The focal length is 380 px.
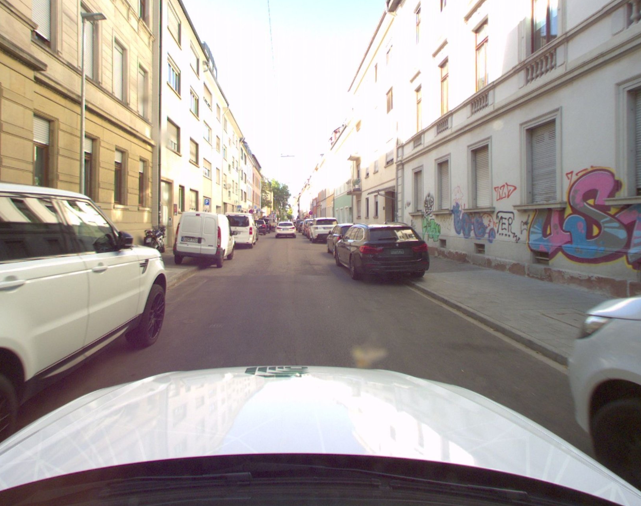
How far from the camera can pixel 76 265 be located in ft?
9.24

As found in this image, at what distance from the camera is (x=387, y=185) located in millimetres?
22765

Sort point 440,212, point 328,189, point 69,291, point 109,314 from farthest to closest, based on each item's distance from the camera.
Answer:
point 328,189, point 440,212, point 109,314, point 69,291

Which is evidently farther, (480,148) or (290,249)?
(290,249)

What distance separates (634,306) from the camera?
7.56ft

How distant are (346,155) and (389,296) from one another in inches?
1239

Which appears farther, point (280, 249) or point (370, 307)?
point (280, 249)

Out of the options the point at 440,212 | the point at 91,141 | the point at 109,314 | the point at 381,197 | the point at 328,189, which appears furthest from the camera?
the point at 328,189

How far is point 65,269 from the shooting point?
2665 millimetres

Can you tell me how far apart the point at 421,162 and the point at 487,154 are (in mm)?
5381

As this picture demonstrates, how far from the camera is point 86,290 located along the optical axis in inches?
115

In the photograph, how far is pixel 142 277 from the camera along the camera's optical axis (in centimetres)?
420

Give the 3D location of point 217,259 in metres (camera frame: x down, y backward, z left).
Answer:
(0.22, -12.61, 3.50)

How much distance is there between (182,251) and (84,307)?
9398 mm

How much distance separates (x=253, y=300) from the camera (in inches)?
289

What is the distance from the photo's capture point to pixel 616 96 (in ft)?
24.1

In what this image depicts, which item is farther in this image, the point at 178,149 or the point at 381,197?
the point at 381,197

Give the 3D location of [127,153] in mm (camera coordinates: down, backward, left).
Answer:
(-3716, -13599, 7390)

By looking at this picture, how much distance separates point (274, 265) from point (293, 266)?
803 millimetres

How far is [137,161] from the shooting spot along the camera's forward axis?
47.5 feet

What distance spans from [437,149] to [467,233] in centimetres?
398

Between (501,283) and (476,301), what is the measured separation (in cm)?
217

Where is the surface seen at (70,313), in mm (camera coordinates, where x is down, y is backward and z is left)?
(464, -2750, 1904)
